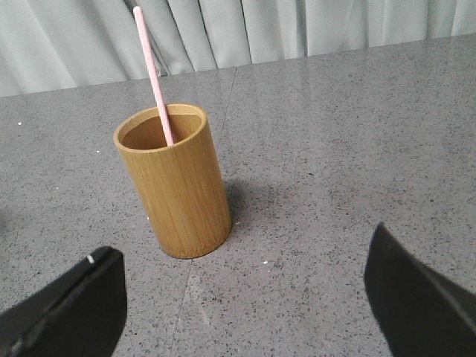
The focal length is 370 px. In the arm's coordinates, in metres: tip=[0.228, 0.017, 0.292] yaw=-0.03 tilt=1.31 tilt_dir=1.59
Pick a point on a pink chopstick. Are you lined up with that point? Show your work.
Pink chopstick: at (137, 11)
Spot straight below the gripper: below the image
Error right in the image ≈ -0.084 m
Error up in the image ≈ 0.264 m
Image right, in the arm's axes = (cos(yaw), sin(yaw)) = (cos(-0.03), sin(-0.03)) = (1.000, -0.030)
Image up, in the arm's axes = (-sin(yaw), cos(yaw)) = (0.030, 1.000)
Move = error right * image right + error up * image up = -0.084 * (1.000, -0.030) + 0.264 * (0.030, 1.000) = (-0.076, 0.267) m
Target = tip + move = (0.228, 0.017) + (-0.076, 0.267) = (0.152, 0.284) m
Length of the move = sqrt((-0.076)^2 + 0.267^2) = 0.278 m
Lined up (within 0.02 m)? 0.278 >= 0.02, so no
